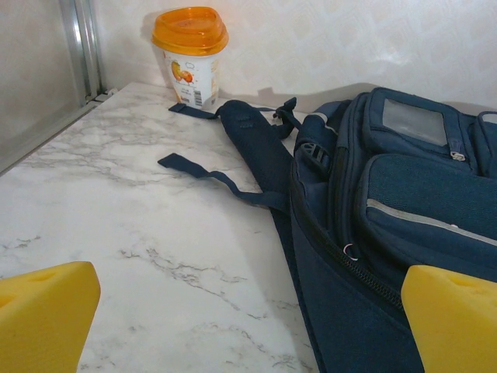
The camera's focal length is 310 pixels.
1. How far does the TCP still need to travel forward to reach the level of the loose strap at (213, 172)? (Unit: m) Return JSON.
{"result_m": 0.208}
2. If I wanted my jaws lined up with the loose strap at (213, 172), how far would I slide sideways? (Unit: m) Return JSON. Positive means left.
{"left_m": 0.039}
